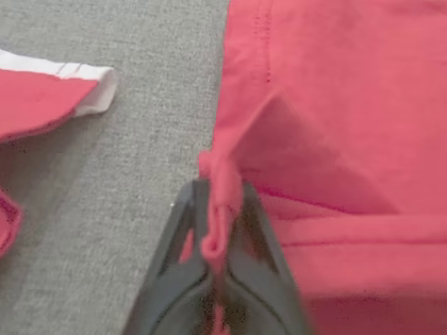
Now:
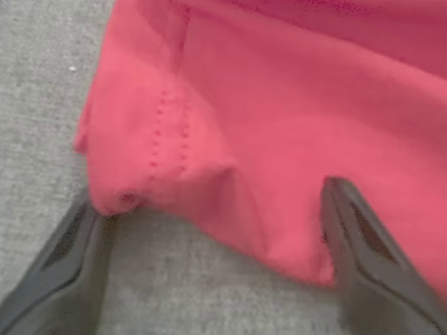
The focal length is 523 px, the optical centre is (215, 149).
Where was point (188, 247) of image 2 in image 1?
out of view
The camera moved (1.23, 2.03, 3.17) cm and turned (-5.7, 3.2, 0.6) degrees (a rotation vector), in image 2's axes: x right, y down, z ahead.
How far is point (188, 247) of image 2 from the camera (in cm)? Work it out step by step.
Match in image 1: out of view, so can't triangulate
Depth by eye ~ 9.9 cm
